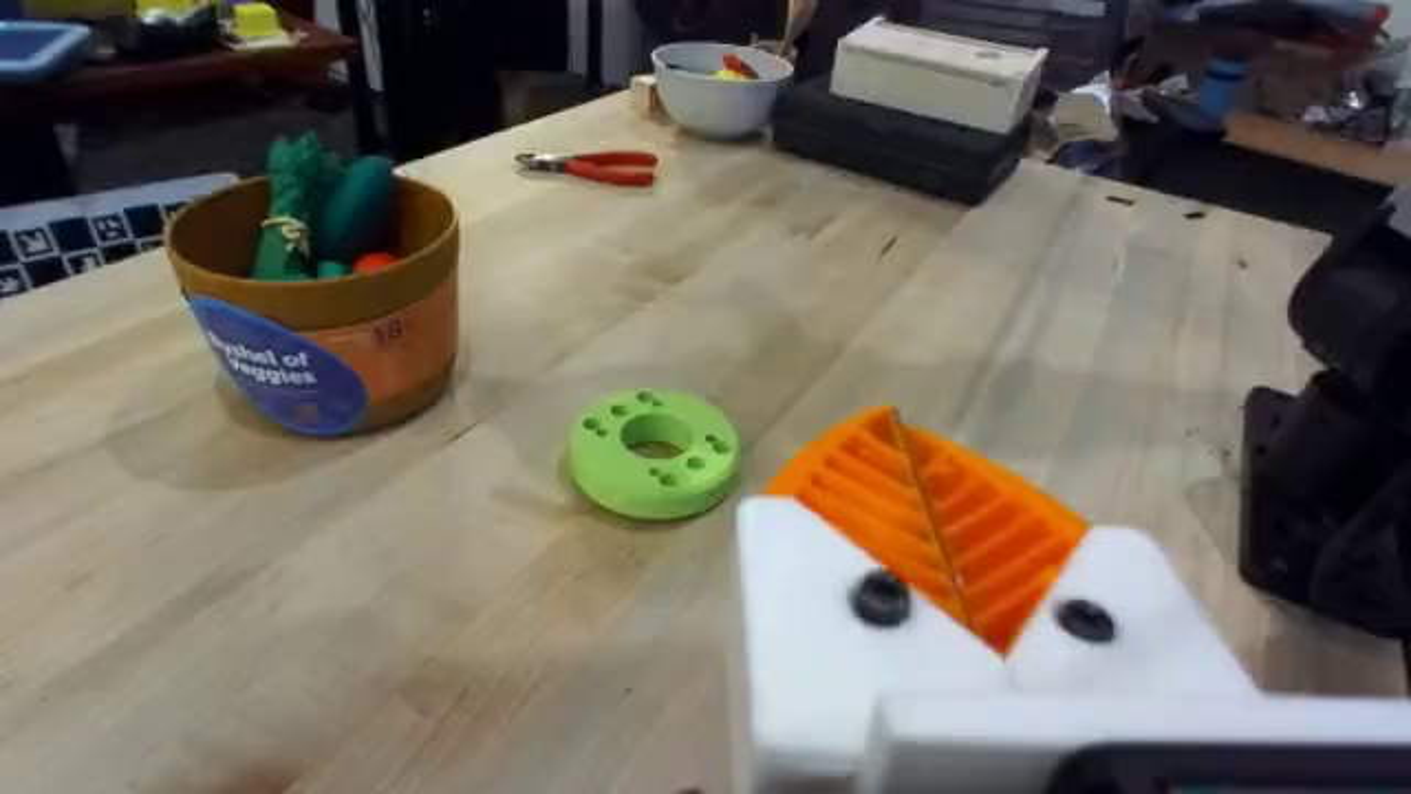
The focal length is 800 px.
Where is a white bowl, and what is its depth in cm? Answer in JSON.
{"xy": [717, 106], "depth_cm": 81.5}
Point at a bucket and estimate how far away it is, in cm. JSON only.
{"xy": [331, 345], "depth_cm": 38.0}
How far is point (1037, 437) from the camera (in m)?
0.48
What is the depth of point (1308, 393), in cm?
42.1
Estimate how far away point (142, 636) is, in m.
0.32
